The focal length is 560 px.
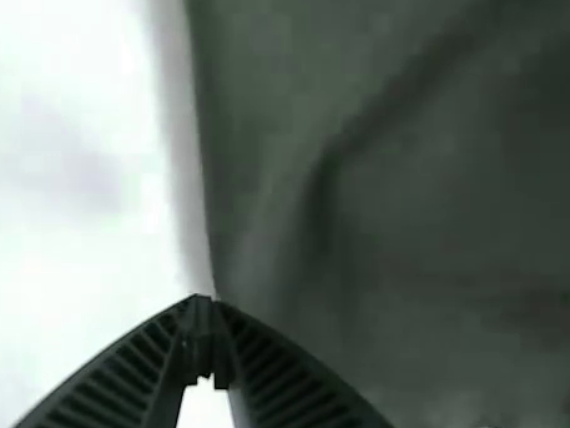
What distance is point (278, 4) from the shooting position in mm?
131

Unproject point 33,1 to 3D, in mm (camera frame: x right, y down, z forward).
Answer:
(-60, -51, 132)

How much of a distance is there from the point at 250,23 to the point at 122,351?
79 mm

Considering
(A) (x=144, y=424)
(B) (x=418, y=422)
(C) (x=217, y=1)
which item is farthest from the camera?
(B) (x=418, y=422)

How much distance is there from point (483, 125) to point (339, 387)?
0.08 meters

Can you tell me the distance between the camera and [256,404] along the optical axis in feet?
0.31

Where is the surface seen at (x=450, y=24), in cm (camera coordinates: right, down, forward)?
(3.9, -4.4, 13.7)

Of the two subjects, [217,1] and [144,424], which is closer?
[144,424]

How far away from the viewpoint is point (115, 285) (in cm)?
15.5

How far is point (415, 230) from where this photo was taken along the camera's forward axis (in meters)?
0.15

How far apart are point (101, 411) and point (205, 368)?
30 millimetres

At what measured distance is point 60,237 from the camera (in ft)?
0.49

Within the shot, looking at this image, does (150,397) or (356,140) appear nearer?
(150,397)

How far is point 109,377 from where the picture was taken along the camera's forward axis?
0.10 metres

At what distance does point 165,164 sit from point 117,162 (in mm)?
12

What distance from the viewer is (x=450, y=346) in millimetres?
164

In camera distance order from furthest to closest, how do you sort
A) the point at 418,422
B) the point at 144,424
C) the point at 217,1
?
the point at 418,422 → the point at 217,1 → the point at 144,424

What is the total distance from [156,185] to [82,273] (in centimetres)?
3.4

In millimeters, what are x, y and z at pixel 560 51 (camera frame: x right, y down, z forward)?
(65, -38, 141)

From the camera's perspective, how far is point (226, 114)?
0.457 ft

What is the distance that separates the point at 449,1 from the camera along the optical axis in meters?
0.14

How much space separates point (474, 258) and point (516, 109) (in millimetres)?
40

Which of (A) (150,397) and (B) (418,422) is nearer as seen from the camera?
(A) (150,397)
